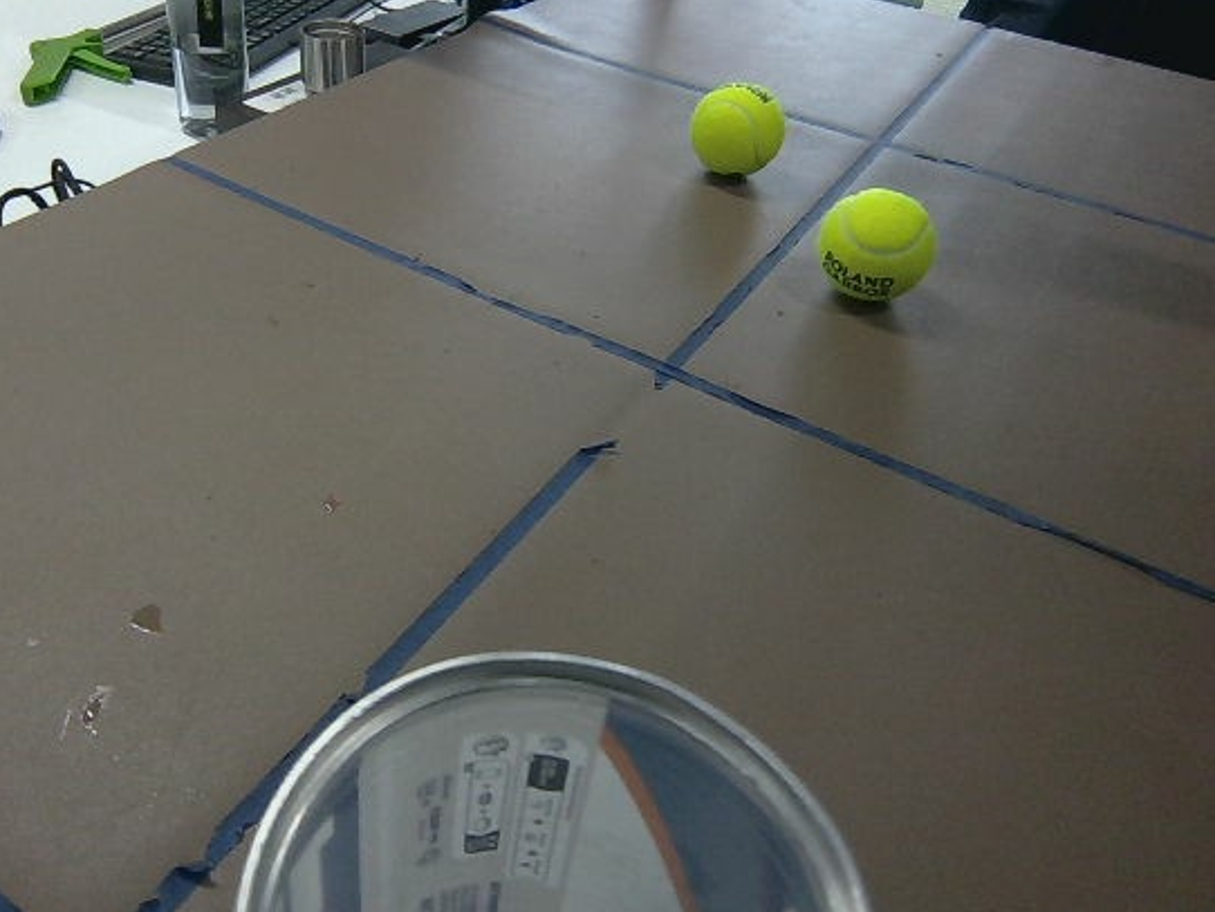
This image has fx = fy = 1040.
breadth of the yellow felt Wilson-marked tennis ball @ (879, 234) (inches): 2.6
